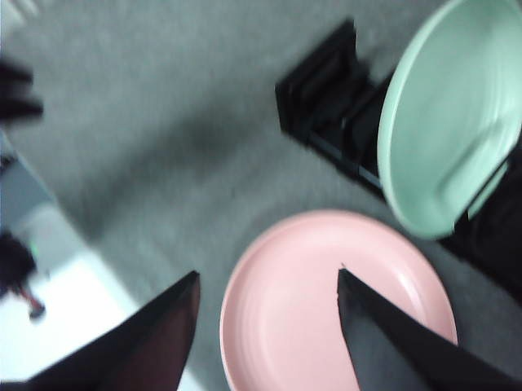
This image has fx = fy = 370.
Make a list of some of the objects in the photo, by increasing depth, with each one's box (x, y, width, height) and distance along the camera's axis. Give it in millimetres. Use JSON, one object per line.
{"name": "light green plate", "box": [378, 0, 144, 239], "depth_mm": 333}
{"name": "pink plate", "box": [220, 211, 237, 180], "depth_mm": 347}
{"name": "black dish rack", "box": [276, 20, 246, 281], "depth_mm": 422}

